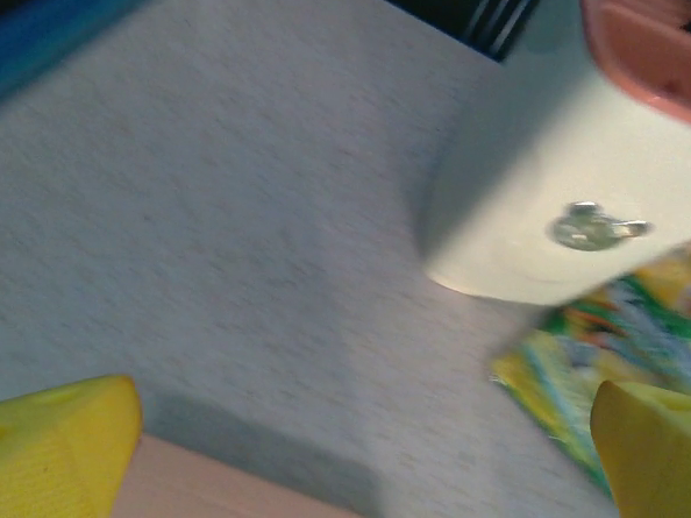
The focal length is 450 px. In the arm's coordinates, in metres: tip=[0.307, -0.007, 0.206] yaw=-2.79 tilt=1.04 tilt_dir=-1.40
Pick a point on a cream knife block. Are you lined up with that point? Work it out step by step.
Cream knife block: at (568, 181)
Going straight down, the gripper lands at: (261, 469)
Offset right in the picture ≈ 0.117 m
Offset up in the picture ≈ 0.120 m
Picture right, in the arm's axes = (cos(yaw), sin(yaw)) = (cos(-2.79), sin(-2.79)) = (-0.939, -0.344)
Picture up, in the arm's axes = (-sin(yaw), cos(yaw)) = (0.344, -0.939)
Move = offset right × picture right + offset up × picture up = 0.117 × (-0.939, -0.344) + 0.120 × (0.344, -0.939) = (-0.069, -0.153) m
Goal = tip + move = (0.307, -0.007) + (-0.069, -0.153) = (0.238, -0.160) m
Length of the move = √((-0.069)² + (-0.153)²) = 0.168 m
Lined up (within 0.02 m)? 0.168 ≥ 0.02, so no
